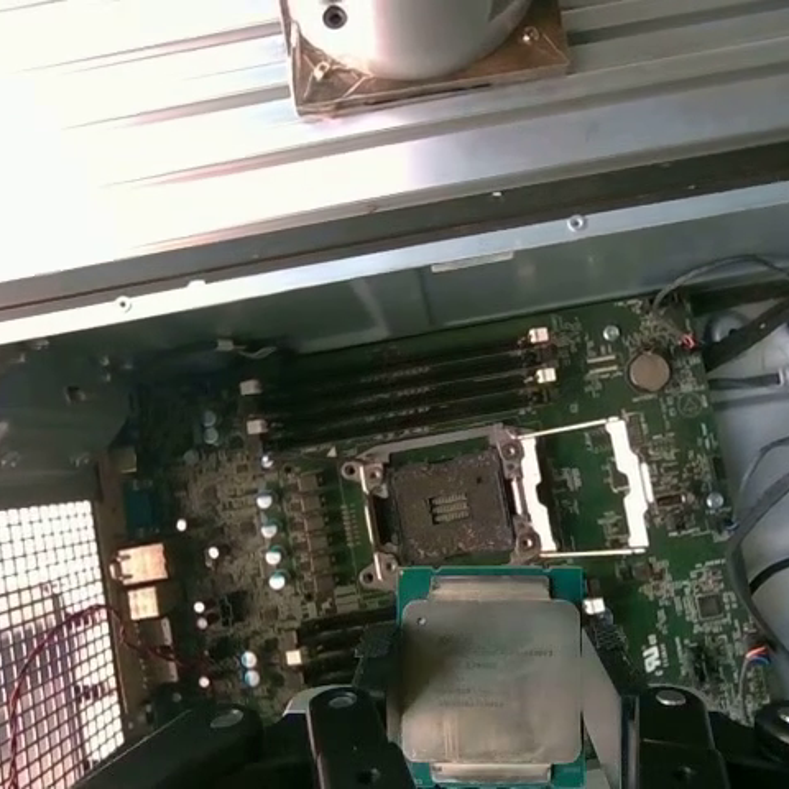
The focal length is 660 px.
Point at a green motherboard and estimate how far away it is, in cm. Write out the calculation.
Position in the image: (538, 439)
Edge pixels: (180, 568), (726, 503)
Size in the image = √((726 - 180)² + (568 - 503)²) = 550 px
Real size ≈ 28.1 cm
Distance = focal length · real size / size in the image = 660 · 28.1 / 550 = 33.7 cm
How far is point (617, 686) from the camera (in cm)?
12.2
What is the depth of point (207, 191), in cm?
37.7
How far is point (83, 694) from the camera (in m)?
0.272
